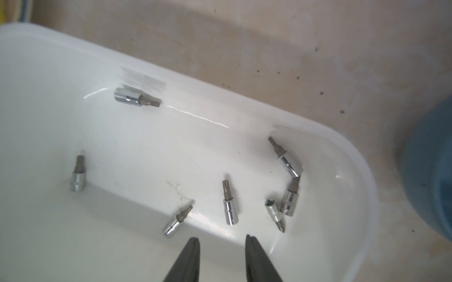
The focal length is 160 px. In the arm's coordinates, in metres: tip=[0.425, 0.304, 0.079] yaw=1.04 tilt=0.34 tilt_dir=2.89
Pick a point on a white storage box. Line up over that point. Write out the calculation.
White storage box: at (147, 146)
Going straight down, the gripper lands at: (229, 195)
Error right in the image ≈ -0.081 m
Error up in the image ≈ 0.043 m
Image right, in the arm's axes = (cos(yaw), sin(yaw)) = (cos(1.04), sin(1.04)) = (0.506, 0.862)
Image up, in the arm's axes = (-sin(yaw), cos(yaw)) = (-0.862, 0.506)
Move = error right × image right + error up × image up = -0.081 × (0.506, 0.862) + 0.043 × (-0.862, 0.506) = (-0.078, -0.048) m
Goal = tip + move = (0.425, 0.304) + (-0.078, -0.048) = (0.347, 0.256) m
Distance to move = √((-0.078)² + (-0.048)²) = 0.092 m
Lined up before moving (within 0.02 m)? 0.092 ≥ 0.02, so no
